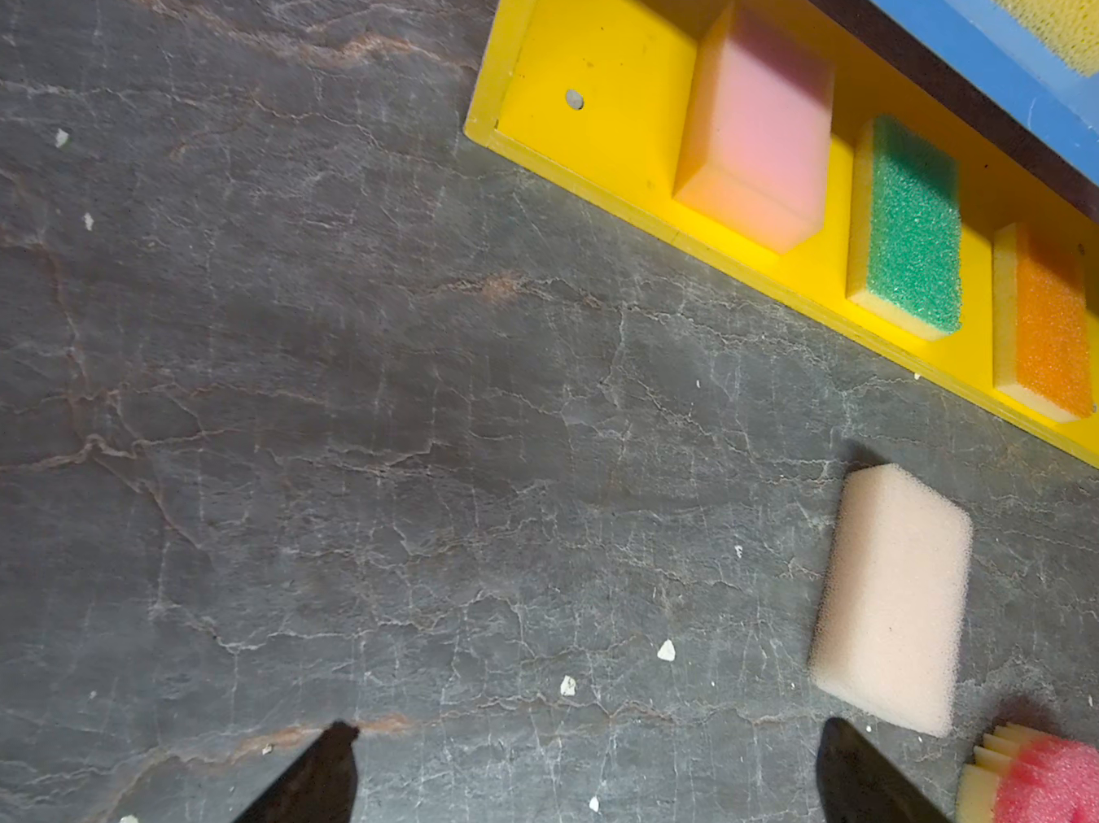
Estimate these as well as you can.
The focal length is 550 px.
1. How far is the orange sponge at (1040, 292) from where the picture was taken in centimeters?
About 37.2 cm from the camera.
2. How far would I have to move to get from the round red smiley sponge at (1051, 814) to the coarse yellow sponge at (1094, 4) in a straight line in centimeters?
approx 32.5 cm
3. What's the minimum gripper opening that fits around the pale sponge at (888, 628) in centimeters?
Somewhere near 7.5 cm.
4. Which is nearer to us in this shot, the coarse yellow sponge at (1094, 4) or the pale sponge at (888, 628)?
It looks like the coarse yellow sponge is nearer.
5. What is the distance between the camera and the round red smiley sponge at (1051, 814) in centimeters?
Looks like 27.3 cm.
